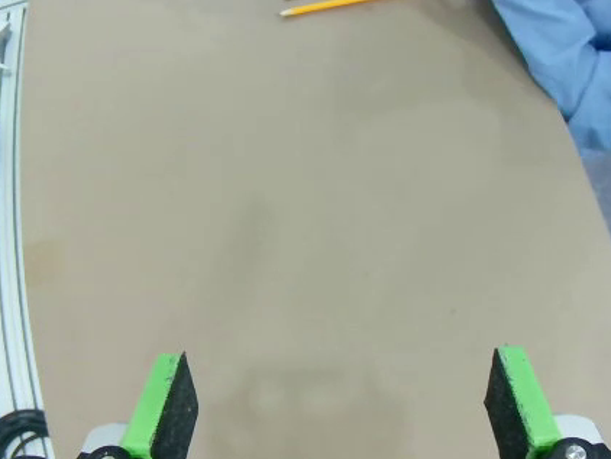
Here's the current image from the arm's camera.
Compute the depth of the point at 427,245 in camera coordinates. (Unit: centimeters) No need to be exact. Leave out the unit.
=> 49
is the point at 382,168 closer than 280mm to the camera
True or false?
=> false
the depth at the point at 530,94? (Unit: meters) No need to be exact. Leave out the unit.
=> 0.55
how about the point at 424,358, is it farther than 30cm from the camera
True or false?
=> true
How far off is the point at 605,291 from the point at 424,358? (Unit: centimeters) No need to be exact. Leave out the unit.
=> 22
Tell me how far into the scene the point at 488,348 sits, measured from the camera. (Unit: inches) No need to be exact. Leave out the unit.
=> 18
